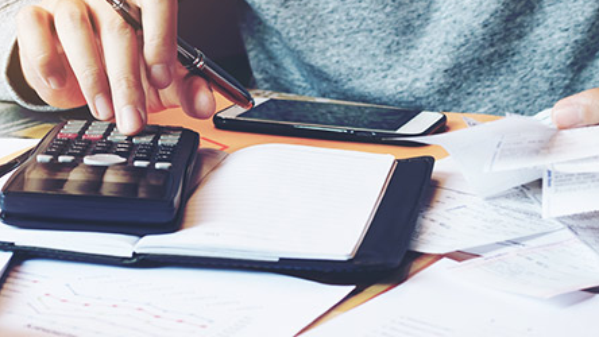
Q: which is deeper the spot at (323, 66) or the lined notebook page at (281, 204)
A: The spot at (323, 66)
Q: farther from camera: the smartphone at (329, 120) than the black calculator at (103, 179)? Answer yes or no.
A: Yes
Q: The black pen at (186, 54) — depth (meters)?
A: 0.485 m
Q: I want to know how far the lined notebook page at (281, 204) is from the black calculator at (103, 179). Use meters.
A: 0.084 m
